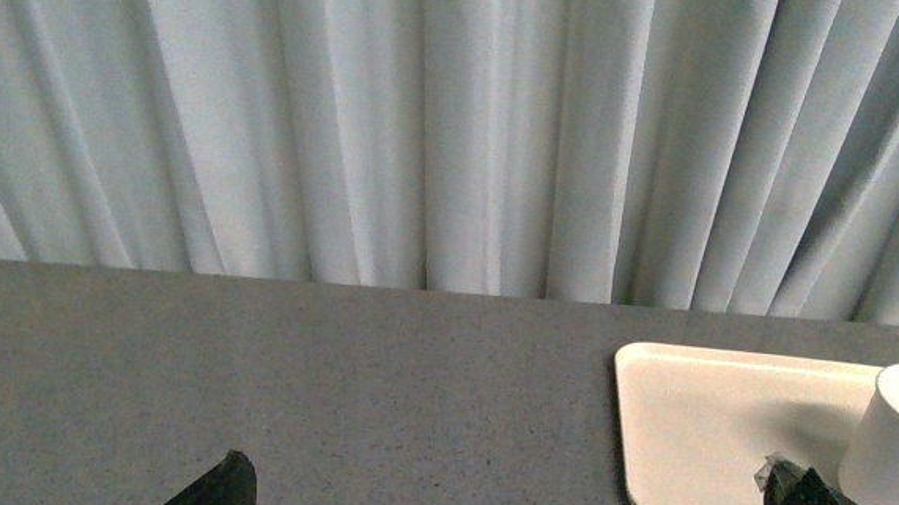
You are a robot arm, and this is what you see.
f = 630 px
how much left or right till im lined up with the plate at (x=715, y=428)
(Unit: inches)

7.9 in right

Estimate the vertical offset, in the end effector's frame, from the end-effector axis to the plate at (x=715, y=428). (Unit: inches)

9.1 in down

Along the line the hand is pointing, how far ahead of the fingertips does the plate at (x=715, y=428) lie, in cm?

31.2 cm

